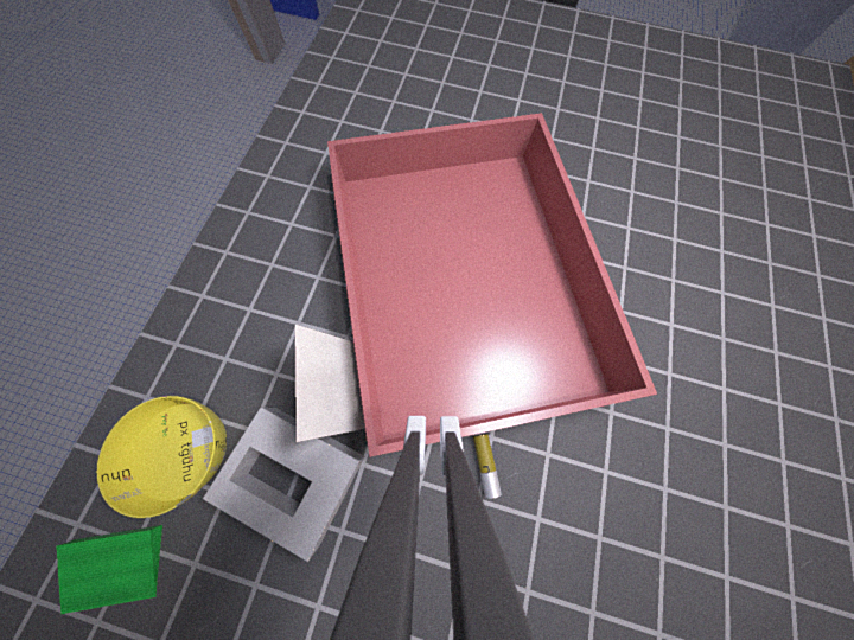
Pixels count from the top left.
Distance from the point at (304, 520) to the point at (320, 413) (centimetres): 8.9
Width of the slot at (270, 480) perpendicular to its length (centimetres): 2.8
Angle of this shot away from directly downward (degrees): 17
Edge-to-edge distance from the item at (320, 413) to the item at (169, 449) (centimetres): 8.8
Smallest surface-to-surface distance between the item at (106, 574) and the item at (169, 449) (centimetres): 1.6
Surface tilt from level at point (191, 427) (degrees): 0
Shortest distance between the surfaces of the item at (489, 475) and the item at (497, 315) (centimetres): 0.7
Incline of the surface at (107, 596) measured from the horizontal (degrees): 14
